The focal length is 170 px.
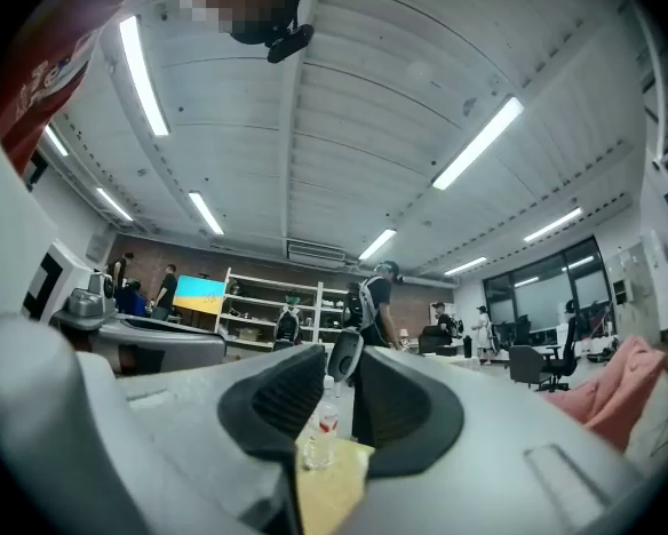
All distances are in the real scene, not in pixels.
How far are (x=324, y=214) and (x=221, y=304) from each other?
8.563 feet

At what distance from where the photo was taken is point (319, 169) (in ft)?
6.441

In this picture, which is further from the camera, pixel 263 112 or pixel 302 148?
pixel 302 148

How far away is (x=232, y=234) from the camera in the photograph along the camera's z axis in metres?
3.617

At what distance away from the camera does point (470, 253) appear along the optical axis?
3353mm

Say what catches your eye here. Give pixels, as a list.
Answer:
- clear plastic bottle [320,418]

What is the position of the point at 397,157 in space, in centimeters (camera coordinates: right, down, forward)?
(71.3, -125.4, 166.2)

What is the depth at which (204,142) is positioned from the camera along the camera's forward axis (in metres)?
1.497

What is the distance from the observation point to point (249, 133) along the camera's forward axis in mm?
1467

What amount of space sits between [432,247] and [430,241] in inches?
12.93

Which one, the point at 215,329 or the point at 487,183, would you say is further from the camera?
the point at 215,329

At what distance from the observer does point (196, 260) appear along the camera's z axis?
3533 mm

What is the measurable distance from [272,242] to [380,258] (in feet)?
8.838

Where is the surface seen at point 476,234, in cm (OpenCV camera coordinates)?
(293.7, -65.5, 286.8)

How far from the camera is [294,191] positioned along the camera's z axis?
2.354 metres

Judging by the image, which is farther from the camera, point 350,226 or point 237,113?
point 350,226

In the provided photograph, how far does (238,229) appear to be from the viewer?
3.385m

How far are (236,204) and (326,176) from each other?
66.47 inches
